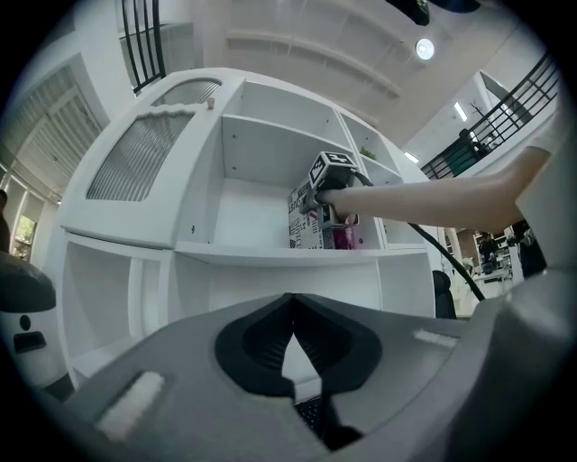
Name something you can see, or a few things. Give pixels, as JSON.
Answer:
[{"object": "round ceiling light", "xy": [425, 49]}]

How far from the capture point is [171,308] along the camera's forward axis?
12.9 centimetres

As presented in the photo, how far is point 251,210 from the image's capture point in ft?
1.51

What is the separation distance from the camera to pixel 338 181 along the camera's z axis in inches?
11.18

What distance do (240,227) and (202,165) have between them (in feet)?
0.79

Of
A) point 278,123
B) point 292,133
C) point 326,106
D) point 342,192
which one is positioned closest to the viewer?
point 342,192

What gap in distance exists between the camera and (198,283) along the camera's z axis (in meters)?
0.25

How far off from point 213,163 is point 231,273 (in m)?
0.31

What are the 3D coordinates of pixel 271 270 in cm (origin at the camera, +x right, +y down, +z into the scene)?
(-5.7, 13.6, 42.3)

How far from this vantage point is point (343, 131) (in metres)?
0.42

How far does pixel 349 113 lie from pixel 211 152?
165.8 cm

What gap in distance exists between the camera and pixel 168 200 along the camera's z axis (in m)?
0.15

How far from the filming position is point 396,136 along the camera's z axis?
309.3 cm

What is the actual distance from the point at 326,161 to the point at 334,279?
16.08 inches

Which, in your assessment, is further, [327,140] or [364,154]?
[364,154]

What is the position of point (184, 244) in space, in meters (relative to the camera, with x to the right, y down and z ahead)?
(-0.142, 0.022, 0.157)

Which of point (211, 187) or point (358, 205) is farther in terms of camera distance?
point (211, 187)

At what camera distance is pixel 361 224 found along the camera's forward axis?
34.0 centimetres
